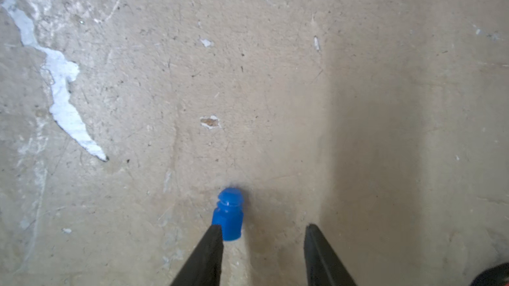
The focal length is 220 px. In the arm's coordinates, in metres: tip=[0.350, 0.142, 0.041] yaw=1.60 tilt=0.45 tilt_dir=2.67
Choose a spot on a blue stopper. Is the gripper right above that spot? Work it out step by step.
Blue stopper: pixel (227, 217)
Going straight down, the gripper lands at: (251, 205)
Error right in the picture ≈ -0.014 m
Error up in the picture ≈ 0.001 m
Picture right, in the arm's axes = (cos(yaw), sin(yaw)) = (cos(1.60), sin(1.60)) = (-0.029, 1.000)
Picture up, in the arm's axes = (-sin(yaw), cos(yaw)) = (-1.000, -0.029)
Move = error right · picture right + error up · picture up = -0.014 · (-0.029, 1.000) + 0.001 · (-1.000, -0.029) = (-0.001, -0.014) m
Target = tip + move = (0.350, 0.142) + (-0.001, -0.014) = (0.349, 0.128) m
Length of the move = √((-0.001)² + (-0.014)²) = 0.014 m
Lined up (within 0.02 m)? 0.014 < 0.02, so yes
